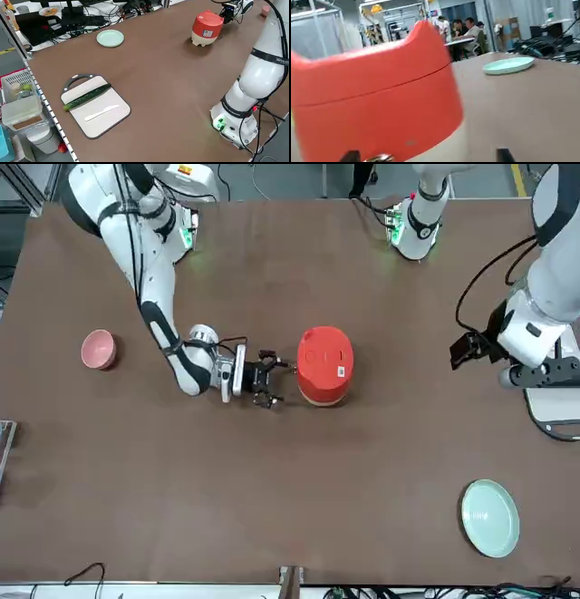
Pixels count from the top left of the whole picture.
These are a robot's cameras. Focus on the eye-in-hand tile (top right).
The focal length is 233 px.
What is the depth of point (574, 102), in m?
0.435
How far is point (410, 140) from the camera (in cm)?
19.5
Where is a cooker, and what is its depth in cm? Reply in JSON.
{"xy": [380, 122], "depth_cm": 18.5}
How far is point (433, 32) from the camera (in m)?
0.224
